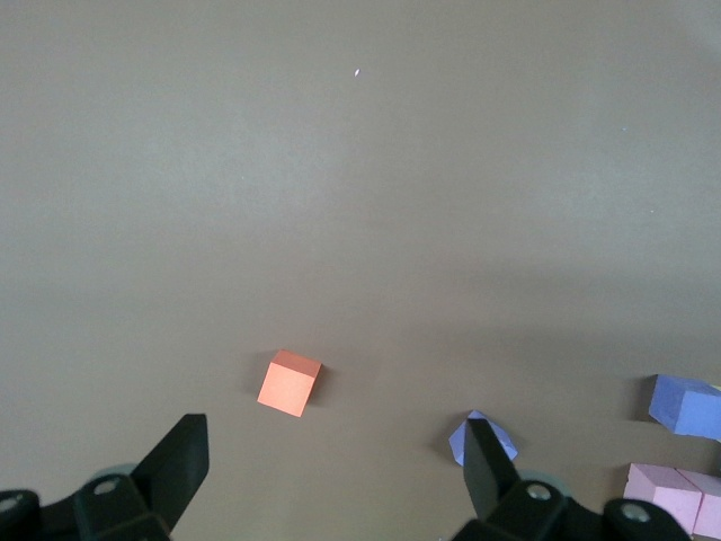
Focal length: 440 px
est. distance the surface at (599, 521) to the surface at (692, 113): 64.8 cm.
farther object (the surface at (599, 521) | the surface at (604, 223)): The surface at (604, 223).
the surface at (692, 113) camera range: 56.1 cm.
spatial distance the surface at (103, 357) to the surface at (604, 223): 73.8 cm.
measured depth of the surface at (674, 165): 57.1 cm.
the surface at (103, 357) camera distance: 64.2 cm.
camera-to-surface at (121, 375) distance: 64.5 cm.
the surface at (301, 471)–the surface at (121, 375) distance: 30.4 cm.
